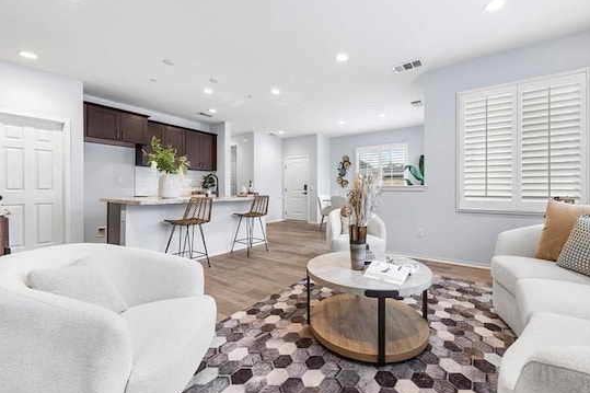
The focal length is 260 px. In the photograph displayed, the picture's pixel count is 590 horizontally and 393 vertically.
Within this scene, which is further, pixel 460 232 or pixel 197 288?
pixel 460 232

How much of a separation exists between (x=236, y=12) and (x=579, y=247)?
3262 millimetres

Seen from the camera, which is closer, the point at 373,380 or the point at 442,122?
the point at 373,380

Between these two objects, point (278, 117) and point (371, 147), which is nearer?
point (278, 117)

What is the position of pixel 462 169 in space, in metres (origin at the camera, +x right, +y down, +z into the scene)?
(2.20, -0.35, 3.28)

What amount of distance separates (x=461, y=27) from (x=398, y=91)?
5.81 feet

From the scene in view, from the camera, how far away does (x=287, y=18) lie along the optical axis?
2.56 metres

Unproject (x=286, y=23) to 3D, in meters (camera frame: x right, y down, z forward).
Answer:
(-0.07, -1.70, 2.65)

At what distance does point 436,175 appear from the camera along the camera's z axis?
11.5ft

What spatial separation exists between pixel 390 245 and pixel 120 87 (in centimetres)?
494

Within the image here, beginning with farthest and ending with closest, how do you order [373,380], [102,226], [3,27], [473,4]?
[102,226] > [3,27] > [473,4] > [373,380]

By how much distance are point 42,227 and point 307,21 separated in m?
4.50

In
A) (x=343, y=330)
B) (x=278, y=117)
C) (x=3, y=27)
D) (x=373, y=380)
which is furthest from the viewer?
(x=278, y=117)

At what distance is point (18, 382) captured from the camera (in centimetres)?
87

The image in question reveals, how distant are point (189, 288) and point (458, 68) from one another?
12.9ft

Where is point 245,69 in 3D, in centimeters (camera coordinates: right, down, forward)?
(-65, -173, 370)

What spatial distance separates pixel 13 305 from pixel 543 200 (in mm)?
4183

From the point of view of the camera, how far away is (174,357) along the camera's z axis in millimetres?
1025

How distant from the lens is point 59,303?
88 cm

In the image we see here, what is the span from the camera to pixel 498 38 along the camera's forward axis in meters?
2.75

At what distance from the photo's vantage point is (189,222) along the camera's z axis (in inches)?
140

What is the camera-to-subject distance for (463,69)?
10.8 ft

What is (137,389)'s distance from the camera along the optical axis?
90 cm
